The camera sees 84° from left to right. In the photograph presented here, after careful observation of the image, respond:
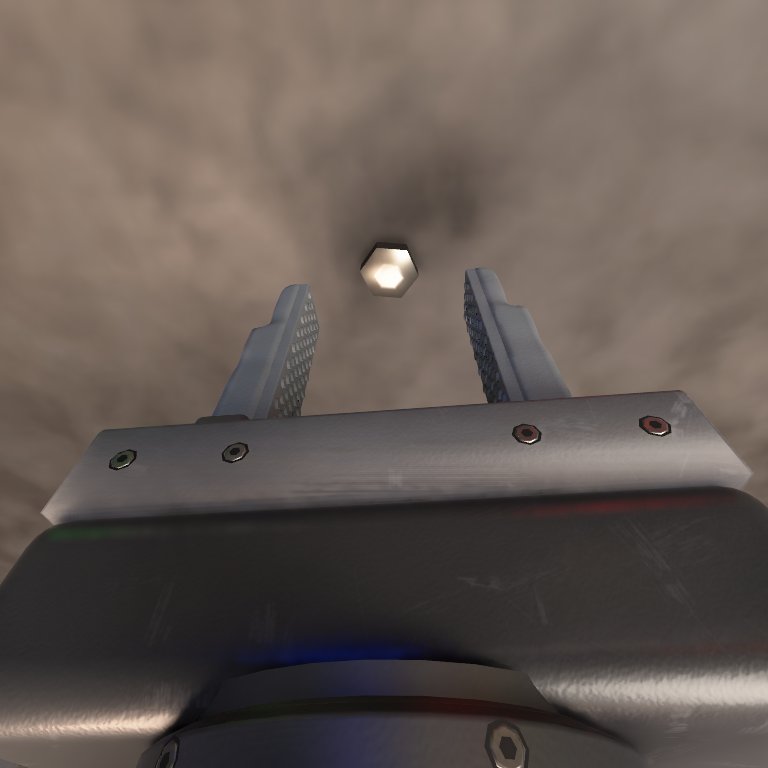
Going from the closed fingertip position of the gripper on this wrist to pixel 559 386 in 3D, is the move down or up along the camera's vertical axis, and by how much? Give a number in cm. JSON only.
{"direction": "down", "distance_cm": 3.2}

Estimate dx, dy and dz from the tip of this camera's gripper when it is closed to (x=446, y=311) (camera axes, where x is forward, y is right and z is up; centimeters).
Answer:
(4.7, 2.9, 0.4)

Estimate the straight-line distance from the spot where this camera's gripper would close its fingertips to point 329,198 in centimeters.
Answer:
5.3

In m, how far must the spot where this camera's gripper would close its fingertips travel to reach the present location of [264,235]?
0.07

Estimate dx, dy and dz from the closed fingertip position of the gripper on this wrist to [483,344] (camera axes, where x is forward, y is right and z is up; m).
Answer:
(-0.035, 0.028, -0.020)

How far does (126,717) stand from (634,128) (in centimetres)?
21.1

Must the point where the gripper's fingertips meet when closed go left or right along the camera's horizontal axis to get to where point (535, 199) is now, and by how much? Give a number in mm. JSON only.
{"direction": "right", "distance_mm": 60}

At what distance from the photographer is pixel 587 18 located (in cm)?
13.8

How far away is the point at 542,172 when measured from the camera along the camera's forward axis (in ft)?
0.55

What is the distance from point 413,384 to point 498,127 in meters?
0.13

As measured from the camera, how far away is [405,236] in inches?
7.25

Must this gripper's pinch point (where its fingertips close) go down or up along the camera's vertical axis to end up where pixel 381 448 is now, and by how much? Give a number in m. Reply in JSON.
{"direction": "down", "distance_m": 0.043}

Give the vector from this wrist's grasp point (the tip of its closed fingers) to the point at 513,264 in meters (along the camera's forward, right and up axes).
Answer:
(0.031, 0.057, 0.022)

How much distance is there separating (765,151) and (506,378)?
0.16 meters

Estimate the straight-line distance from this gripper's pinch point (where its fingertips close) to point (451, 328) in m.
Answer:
0.06

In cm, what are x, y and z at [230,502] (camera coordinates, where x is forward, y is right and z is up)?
(6.6, -2.4, -1.9)

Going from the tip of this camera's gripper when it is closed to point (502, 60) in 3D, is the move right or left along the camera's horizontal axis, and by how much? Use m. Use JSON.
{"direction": "right", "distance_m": 0.039}

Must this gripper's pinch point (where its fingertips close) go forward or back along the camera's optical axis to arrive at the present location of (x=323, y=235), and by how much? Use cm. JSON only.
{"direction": "forward", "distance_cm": 2.3}

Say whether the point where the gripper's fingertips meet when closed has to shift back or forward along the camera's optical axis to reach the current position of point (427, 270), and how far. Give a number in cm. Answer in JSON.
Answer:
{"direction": "forward", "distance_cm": 3.3}

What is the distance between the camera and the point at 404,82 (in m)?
0.15
